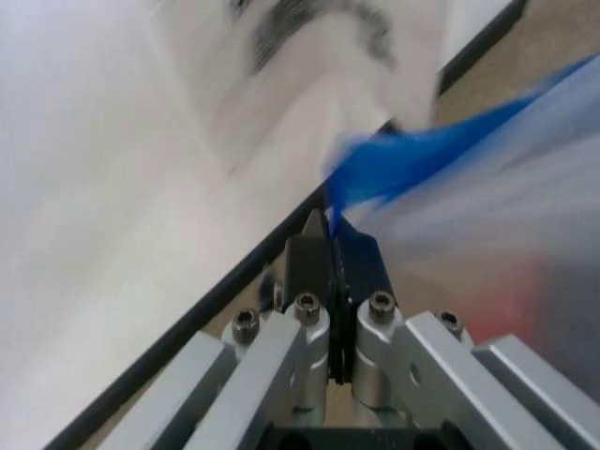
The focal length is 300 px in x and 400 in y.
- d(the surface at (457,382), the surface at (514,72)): 67cm.
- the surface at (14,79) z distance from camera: 21cm.
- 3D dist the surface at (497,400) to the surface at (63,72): 29cm.
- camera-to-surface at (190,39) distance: 24cm.
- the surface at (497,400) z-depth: 6cm.
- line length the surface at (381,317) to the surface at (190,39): 23cm.
